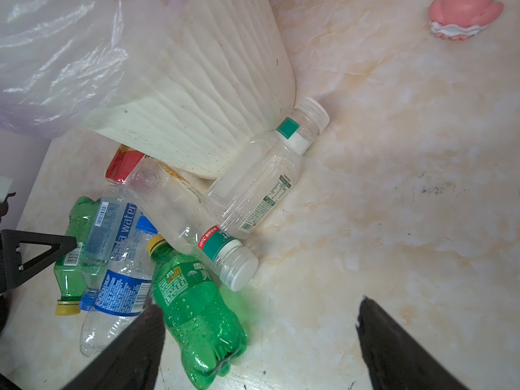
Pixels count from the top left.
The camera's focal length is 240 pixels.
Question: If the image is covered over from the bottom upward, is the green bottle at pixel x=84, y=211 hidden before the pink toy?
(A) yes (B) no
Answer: A

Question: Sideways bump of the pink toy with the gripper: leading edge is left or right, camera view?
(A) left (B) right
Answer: B

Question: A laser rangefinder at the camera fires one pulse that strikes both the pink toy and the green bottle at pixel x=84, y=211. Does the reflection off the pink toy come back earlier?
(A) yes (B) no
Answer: A

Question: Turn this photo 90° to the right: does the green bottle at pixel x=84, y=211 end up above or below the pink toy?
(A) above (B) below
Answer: A

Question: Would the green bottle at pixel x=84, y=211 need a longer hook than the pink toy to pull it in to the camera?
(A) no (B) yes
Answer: B

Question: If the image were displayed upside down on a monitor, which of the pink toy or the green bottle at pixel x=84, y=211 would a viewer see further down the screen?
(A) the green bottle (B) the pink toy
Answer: B

